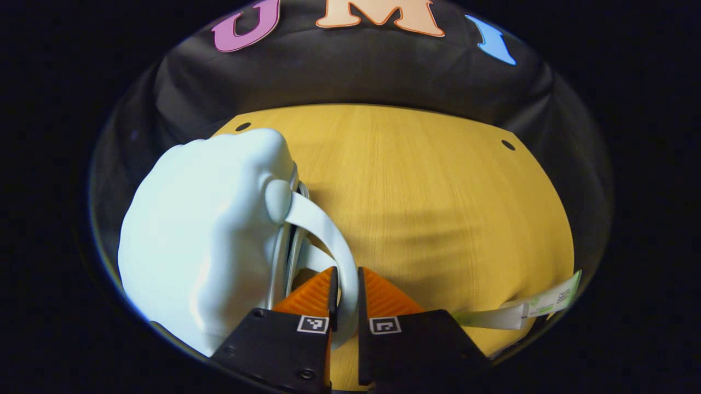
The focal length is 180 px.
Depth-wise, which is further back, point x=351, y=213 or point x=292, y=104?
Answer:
point x=292, y=104
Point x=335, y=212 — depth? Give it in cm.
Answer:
25.3 centimetres
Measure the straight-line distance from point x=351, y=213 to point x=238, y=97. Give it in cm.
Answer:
62.9 centimetres
